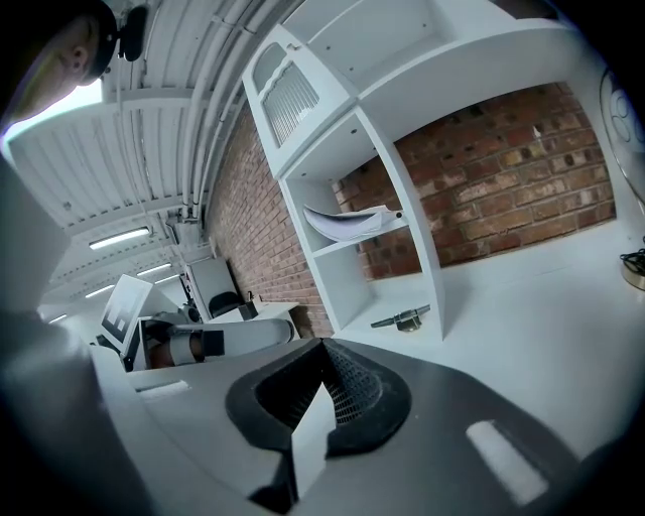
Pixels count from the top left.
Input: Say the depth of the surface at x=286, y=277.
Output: 113.7 cm
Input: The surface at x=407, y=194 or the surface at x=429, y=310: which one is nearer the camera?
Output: the surface at x=407, y=194
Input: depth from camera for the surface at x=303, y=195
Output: 44.5 cm
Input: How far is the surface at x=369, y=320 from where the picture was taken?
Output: 42.8 cm
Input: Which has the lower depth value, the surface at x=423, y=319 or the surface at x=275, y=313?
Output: the surface at x=423, y=319
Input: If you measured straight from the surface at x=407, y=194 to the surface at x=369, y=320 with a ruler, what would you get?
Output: 35.4 cm
